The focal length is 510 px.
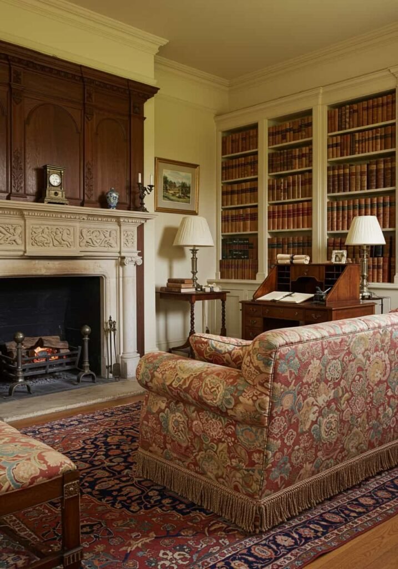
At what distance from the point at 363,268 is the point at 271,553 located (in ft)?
10.6

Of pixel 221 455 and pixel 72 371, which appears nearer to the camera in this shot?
pixel 221 455

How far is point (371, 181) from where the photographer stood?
4801mm

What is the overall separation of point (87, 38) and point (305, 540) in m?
4.32

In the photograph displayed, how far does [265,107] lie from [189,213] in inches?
56.7

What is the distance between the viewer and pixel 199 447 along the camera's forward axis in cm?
221

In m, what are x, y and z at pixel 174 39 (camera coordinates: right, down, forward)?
(-0.24, -2.42, 5.02)

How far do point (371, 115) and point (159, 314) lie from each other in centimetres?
296

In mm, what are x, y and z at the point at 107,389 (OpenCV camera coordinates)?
(-763, 876, 4242)

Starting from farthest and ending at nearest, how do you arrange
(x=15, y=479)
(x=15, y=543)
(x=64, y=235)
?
(x=64, y=235), (x=15, y=543), (x=15, y=479)

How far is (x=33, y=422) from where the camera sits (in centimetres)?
342

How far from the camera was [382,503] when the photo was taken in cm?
225

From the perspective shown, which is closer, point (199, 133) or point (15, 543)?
point (15, 543)

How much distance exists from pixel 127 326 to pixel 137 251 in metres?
0.72

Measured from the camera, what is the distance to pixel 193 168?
594 cm

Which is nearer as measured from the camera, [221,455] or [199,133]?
[221,455]

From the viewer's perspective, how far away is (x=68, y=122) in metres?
4.43

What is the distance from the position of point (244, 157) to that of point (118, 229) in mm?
2033

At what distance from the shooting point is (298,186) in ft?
17.6

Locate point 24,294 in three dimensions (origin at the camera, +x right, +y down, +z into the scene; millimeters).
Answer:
(-1587, 88, 4621)

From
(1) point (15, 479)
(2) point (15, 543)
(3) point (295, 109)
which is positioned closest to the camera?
(1) point (15, 479)

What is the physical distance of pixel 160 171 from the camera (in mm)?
5605

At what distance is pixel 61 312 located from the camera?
4898mm
